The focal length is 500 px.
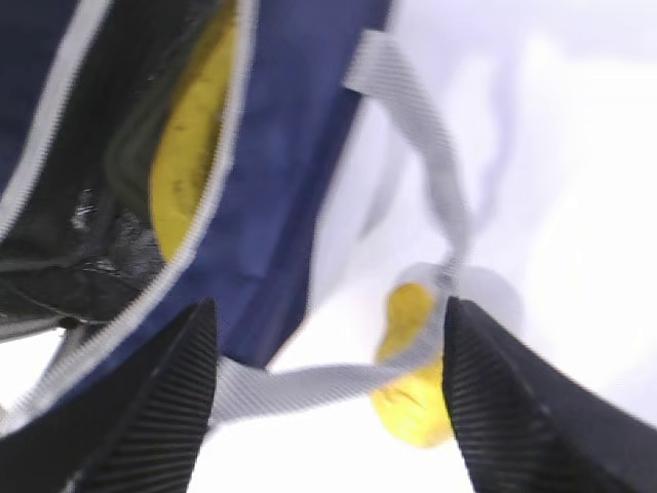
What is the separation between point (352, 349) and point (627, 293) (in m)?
0.17

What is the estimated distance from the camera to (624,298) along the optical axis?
0.919 feet

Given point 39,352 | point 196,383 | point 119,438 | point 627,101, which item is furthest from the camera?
point 39,352

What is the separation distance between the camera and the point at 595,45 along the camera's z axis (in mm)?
311

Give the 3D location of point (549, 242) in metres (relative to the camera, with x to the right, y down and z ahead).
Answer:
(0.130, 0.009, 0.300)

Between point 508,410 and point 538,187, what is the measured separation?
0.25m

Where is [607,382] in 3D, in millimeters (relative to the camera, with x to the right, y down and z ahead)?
(150, 84, 276)

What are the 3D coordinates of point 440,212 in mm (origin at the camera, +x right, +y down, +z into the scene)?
(69, -10, 316)

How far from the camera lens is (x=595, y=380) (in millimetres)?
278

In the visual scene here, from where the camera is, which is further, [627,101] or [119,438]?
[627,101]

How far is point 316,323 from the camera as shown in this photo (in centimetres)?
35.0

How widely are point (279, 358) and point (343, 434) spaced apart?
0.222 ft

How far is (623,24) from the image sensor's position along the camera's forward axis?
30.6 centimetres

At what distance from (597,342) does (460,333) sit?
0.713 ft

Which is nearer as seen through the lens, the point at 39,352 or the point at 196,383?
the point at 196,383

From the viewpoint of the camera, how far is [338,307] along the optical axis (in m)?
0.35

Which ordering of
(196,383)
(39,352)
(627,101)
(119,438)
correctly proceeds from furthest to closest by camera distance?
(39,352)
(627,101)
(196,383)
(119,438)

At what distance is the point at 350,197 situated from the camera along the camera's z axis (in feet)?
1.14

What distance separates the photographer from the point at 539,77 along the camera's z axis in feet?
1.05

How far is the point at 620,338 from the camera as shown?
0.909 ft

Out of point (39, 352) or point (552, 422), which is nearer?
point (552, 422)

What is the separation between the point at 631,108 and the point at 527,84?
2.40 inches

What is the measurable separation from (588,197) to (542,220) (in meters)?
0.03
